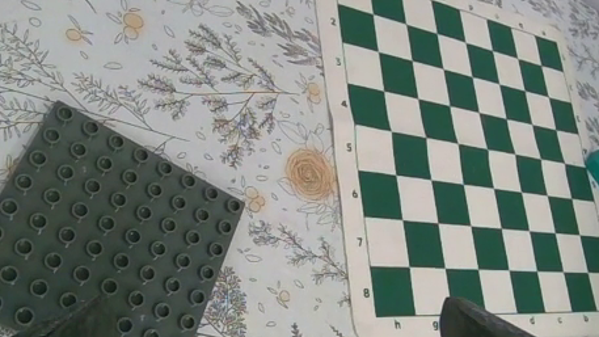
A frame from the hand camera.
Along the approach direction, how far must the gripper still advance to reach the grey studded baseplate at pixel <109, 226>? 12.7 cm
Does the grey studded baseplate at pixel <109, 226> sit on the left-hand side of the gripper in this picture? yep
